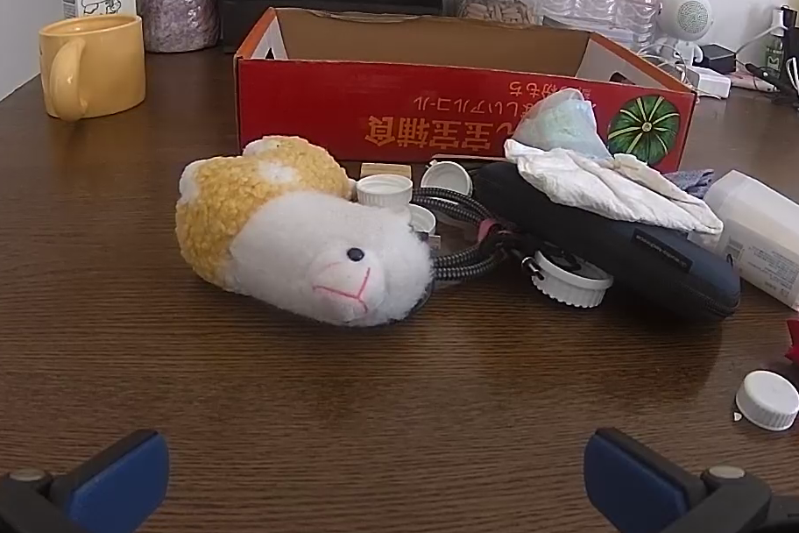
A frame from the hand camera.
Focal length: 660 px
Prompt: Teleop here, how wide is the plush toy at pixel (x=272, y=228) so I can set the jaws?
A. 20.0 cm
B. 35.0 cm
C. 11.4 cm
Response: C. 11.4 cm

